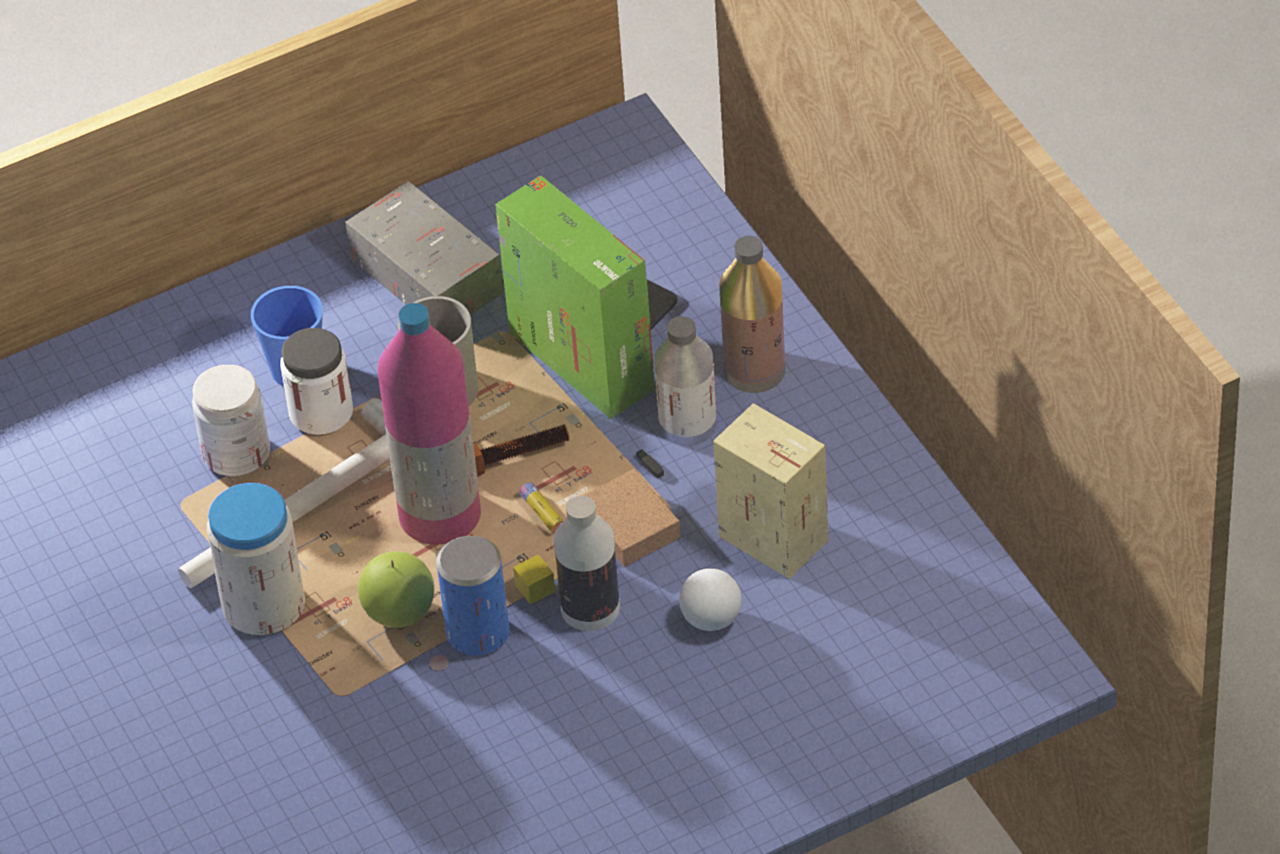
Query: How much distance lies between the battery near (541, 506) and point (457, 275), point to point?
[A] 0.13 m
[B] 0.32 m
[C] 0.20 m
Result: B
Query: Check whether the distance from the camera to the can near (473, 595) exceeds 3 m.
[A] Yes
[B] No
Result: A
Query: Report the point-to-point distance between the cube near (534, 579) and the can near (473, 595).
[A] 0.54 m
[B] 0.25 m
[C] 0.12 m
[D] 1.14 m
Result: C
